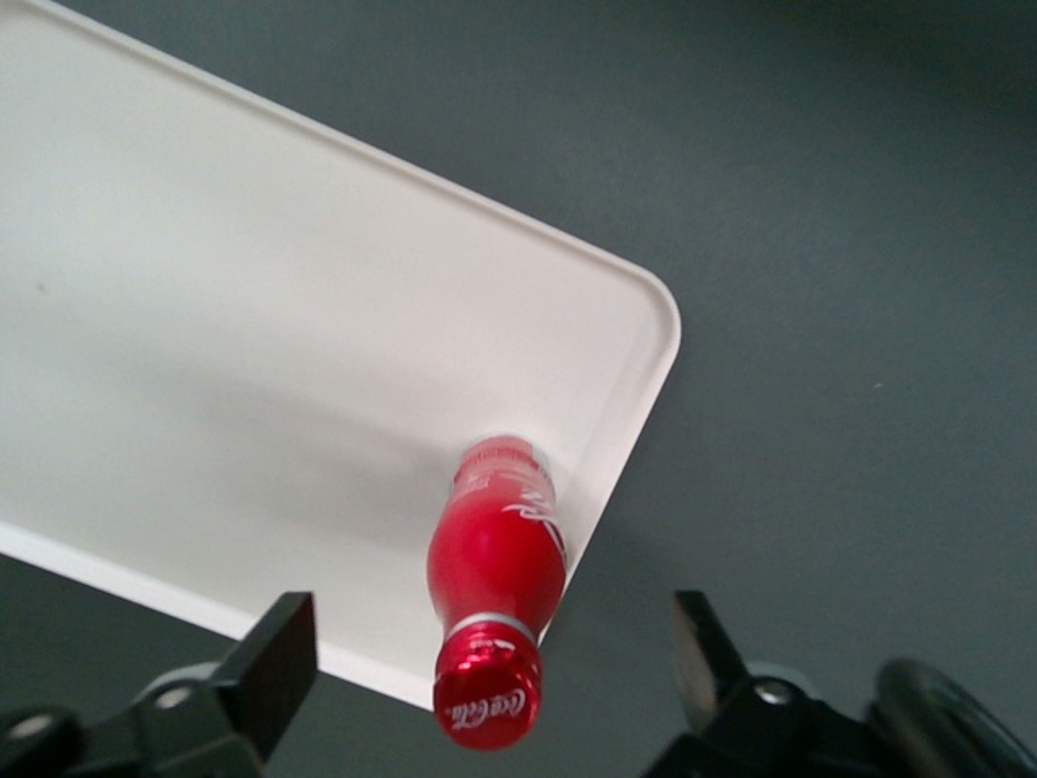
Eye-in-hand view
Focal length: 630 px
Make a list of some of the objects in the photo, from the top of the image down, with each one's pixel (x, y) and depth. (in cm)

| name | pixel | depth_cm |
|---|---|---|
| white plastic tray | [251, 350] | 30.5 |
| red coca-cola bottle | [496, 556] | 19.5 |

